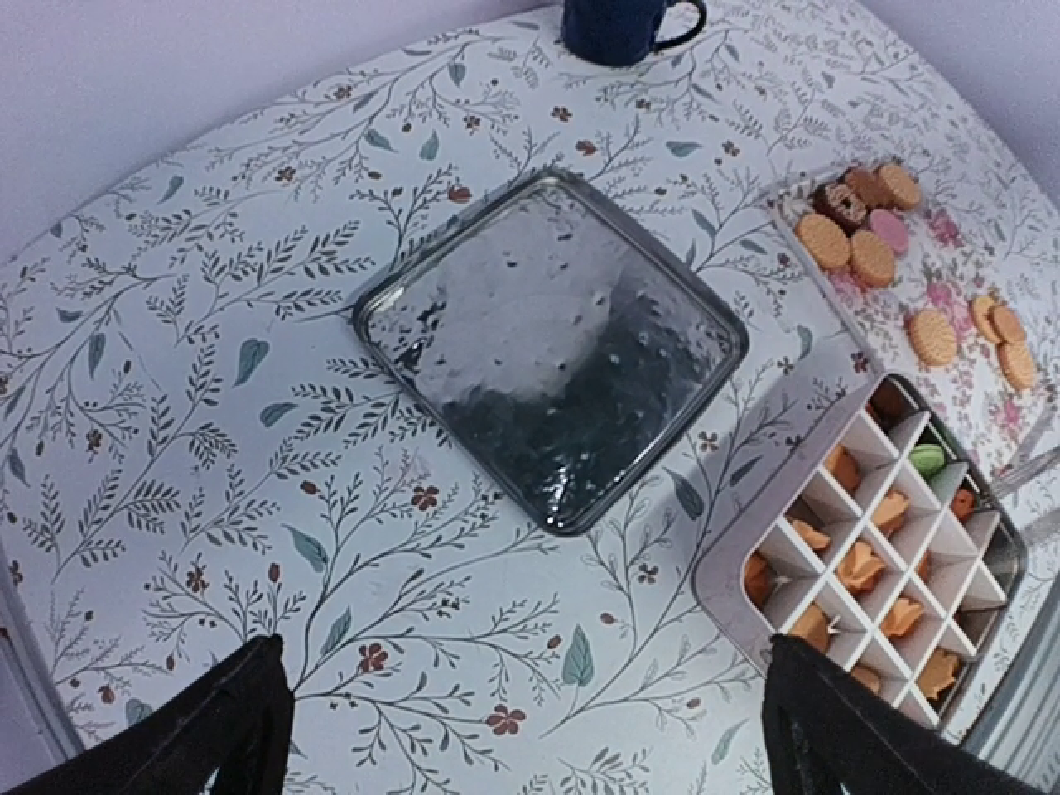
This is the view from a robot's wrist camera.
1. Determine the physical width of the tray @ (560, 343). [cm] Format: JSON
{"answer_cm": 19.1}
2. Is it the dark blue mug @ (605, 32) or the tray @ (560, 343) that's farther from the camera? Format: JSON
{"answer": "dark blue mug"}
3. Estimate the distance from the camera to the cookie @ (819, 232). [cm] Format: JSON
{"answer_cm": 37.6}
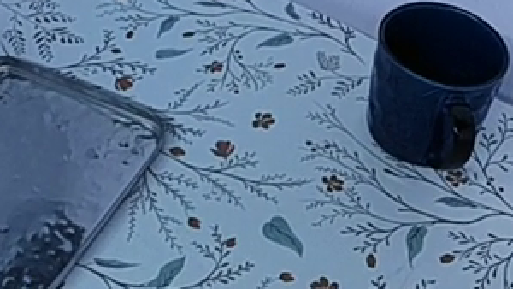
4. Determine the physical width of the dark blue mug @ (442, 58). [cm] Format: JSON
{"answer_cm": 8.0}
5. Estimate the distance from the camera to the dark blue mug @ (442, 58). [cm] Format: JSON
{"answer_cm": 41.1}
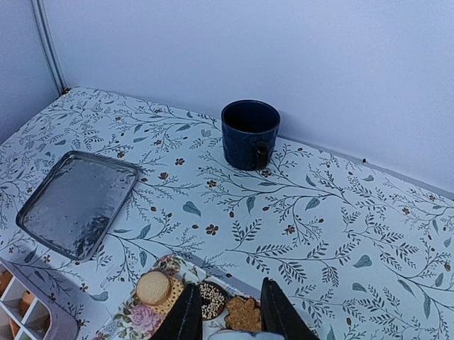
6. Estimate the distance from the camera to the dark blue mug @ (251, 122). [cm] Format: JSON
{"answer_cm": 40.1}
